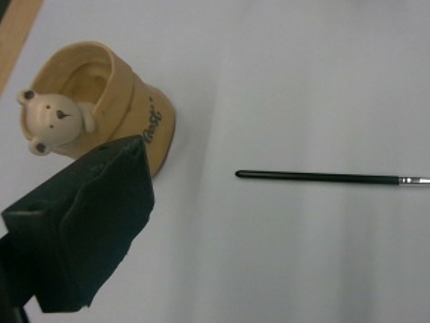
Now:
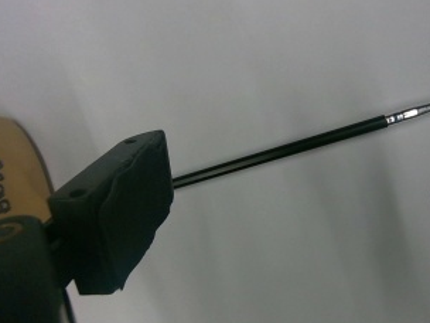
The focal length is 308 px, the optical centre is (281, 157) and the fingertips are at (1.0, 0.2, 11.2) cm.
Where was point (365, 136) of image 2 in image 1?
[380, 186]
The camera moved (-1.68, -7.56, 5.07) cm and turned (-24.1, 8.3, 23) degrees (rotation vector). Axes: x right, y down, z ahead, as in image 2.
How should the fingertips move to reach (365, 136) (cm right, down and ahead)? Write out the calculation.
In image 1: (380, 186)
Lens distortion: small
Without the rotation = (380, 186) rotated by (24.1, -8.3, -23) degrees = (315, 22)
Disparity in y = 22 − 136 = -114 px
Pixels from centre = 22 − 157 = -135 px
Depth = (focal length × move down − pixels from centre × move ahead) ÷ disparity = (308 × (-7.56) − (-135) × 5.07) ÷ (-114) = (-2328.48 − (-684.45)) ÷ (-114) = -1644.03 ÷ (-114) = 14.4 cm
Right of the camera = (x − centre x) × depth ÷ focal length = (365 − 281) × 14.4 ÷ 308 = 3.9 cm
Down from the camera = (y − centre y) × depth ÷ focal length = (136 − 157) × 14.4 ÷ 308 = -1.0 cm
Offset = (right, down, depth) − fingertips = (3.9, -1.0, 14.4) − (1.0, 0.2, 11.2) = (2.9, -1.2, 3.2) cm
Between the fingers? no
